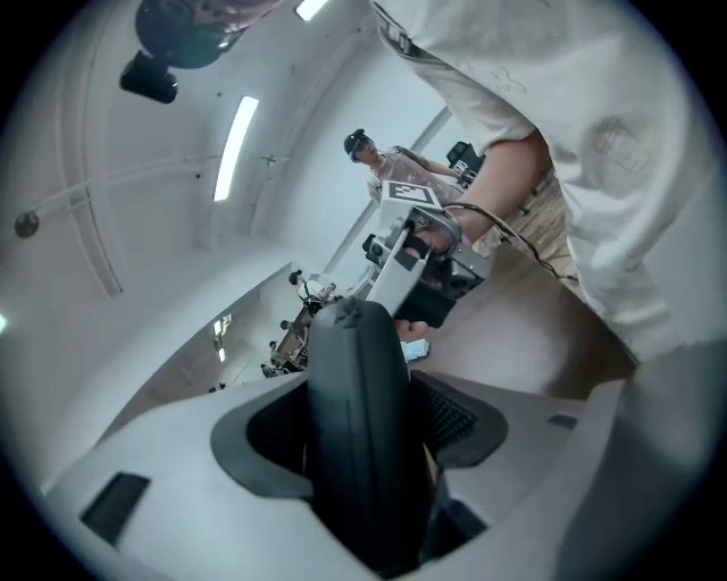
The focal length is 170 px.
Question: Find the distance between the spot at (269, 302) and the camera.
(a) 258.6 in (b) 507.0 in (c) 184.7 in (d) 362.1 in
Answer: c

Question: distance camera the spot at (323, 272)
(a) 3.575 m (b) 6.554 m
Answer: a

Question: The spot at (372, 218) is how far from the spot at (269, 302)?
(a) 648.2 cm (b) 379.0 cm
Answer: b

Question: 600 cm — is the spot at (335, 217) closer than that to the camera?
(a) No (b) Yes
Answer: b

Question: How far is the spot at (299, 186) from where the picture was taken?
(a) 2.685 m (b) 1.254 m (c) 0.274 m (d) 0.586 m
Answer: a

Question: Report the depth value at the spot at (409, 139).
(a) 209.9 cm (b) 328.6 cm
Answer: a

